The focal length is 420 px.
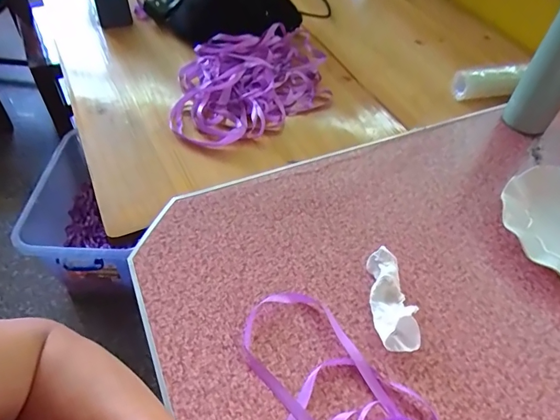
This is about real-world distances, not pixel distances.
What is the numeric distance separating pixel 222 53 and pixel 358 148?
0.919 feet

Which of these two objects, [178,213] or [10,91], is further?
[10,91]

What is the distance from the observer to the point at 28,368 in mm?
306

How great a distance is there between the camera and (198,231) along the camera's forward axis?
475mm

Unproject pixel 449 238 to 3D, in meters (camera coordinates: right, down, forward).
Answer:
(0.198, 0.033, 0.487)

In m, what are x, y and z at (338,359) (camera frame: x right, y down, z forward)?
(0.055, 0.140, 0.390)

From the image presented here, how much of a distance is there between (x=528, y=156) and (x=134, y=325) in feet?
3.430

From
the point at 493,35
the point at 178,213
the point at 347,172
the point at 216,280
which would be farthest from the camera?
the point at 493,35

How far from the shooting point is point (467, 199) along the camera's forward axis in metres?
0.524

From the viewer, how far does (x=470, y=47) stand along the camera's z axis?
80.9 cm

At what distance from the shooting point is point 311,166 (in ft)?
1.783

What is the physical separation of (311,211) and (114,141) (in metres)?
0.314

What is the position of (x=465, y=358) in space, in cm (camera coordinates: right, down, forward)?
(17.7, 14.2, 39.9)

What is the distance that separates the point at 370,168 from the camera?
1.792 ft

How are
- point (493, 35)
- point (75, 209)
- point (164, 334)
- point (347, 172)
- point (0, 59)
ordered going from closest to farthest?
point (164, 334) < point (347, 172) < point (493, 35) < point (75, 209) < point (0, 59)

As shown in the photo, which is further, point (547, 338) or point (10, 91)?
point (10, 91)

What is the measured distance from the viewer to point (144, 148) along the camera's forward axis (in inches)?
23.99

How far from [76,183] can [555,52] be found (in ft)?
3.941

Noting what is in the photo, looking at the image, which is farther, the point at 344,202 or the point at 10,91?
the point at 10,91

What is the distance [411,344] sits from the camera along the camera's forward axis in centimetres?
38.9

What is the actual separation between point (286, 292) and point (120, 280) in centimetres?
80.6

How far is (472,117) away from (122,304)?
985 mm

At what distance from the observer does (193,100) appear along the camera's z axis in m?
0.634
